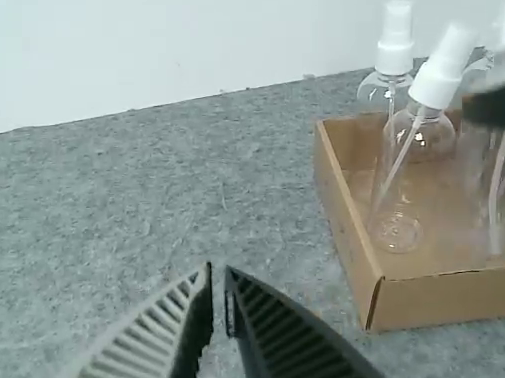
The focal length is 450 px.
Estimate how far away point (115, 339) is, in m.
0.095
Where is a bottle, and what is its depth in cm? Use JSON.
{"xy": [416, 197], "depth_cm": 37.9}
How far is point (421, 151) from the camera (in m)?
0.282
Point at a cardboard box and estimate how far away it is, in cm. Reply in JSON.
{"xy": [420, 287], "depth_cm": 25.7}
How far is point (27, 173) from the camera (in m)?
0.429
